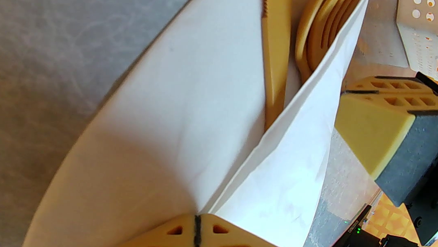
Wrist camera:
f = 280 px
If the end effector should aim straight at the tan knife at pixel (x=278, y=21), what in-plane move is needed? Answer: Right: 0.035 m, then up: 0.062 m.
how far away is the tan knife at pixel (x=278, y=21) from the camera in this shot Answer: 0.086 m.
